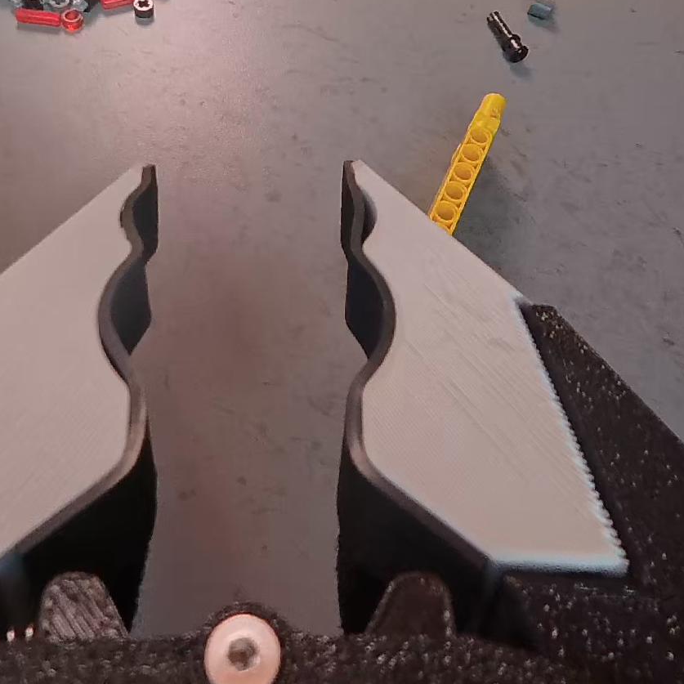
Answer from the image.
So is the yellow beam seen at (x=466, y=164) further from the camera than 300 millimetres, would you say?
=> nope
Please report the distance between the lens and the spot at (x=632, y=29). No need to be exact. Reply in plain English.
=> It's 268 millimetres away.
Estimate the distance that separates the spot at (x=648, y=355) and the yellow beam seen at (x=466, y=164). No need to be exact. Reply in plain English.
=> approx 78 millimetres
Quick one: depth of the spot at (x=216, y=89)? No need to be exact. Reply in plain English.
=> The spot at (x=216, y=89) sits about 218 millimetres away.
